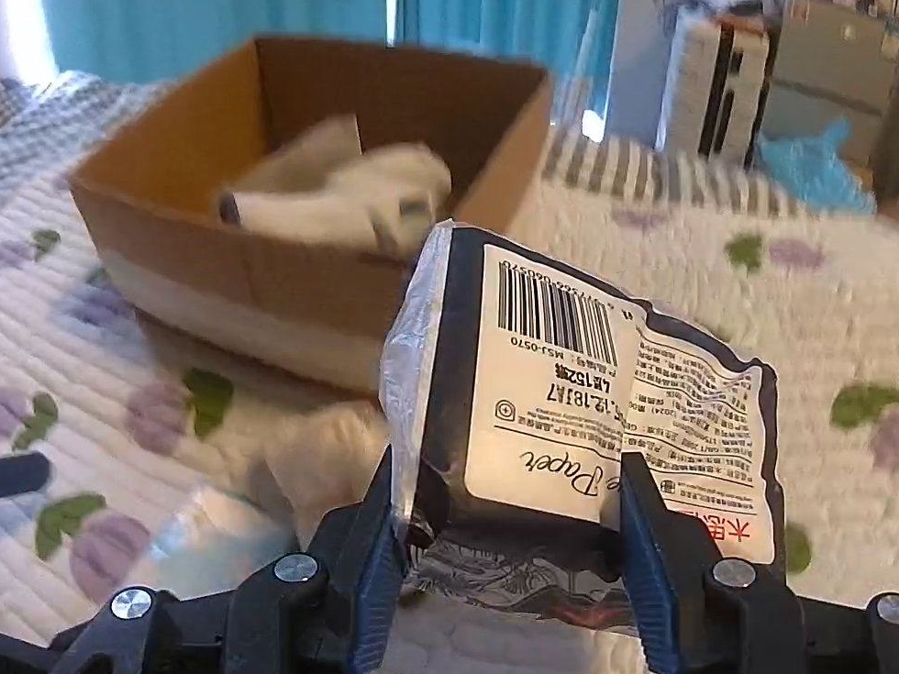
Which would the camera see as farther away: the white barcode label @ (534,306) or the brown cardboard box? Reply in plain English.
Probably the brown cardboard box.
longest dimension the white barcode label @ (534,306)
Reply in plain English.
Around 2.7 centimeters, longest side.
